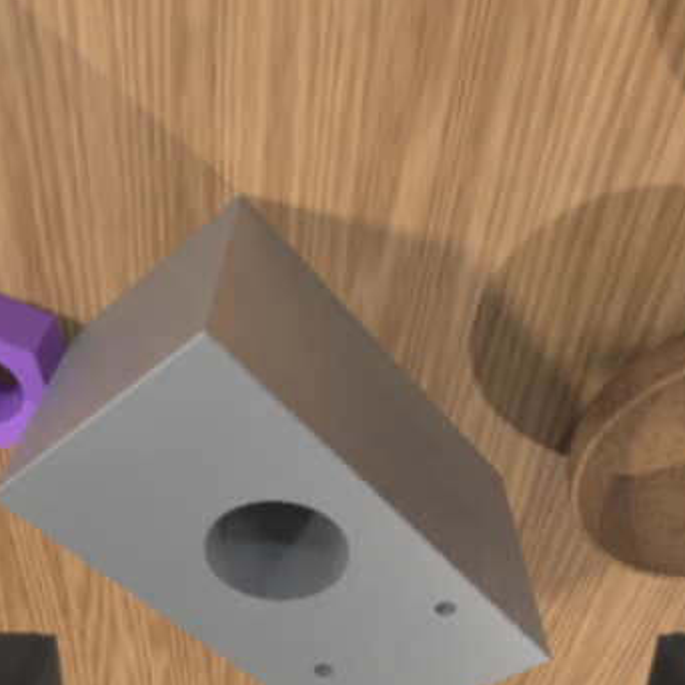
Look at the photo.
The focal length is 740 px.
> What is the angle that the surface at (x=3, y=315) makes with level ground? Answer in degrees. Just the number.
90
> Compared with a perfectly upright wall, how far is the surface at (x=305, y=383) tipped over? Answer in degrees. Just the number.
0
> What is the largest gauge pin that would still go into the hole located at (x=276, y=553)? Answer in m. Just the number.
0.034
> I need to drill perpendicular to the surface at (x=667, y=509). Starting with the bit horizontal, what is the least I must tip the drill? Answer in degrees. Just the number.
37
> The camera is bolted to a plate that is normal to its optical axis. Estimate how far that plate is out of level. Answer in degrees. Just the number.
32
